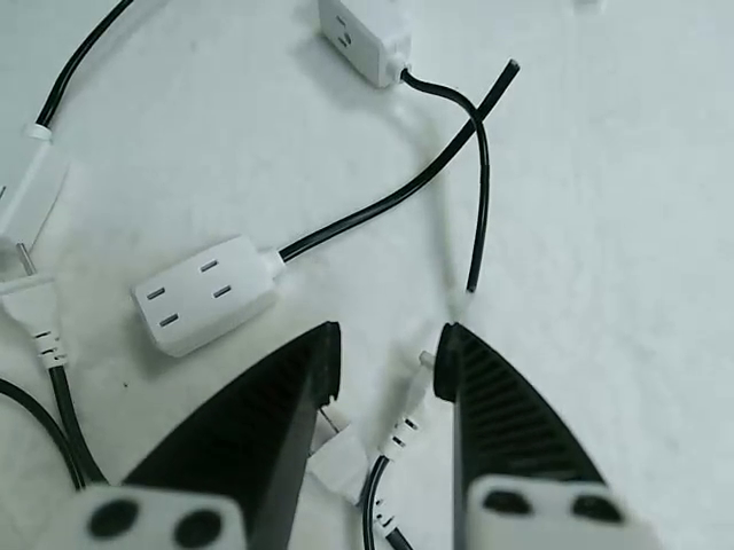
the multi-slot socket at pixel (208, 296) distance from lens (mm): 192
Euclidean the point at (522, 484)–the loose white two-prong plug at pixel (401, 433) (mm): 102
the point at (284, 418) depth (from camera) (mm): 101
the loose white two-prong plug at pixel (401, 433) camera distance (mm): 179
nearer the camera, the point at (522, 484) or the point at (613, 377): point at (522, 484)
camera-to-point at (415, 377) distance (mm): 185
